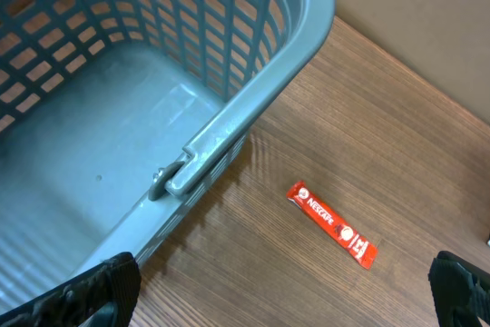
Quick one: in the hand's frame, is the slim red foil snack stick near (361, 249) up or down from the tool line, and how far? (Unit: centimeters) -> Down: 22.2 cm
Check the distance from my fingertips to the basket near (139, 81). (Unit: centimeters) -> About 41.2 cm
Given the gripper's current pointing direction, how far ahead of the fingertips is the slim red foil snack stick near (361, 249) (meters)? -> About 0.254 m
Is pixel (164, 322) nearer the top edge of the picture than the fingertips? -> No
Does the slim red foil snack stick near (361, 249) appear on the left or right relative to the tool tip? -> Right
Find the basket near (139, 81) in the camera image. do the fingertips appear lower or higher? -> Lower
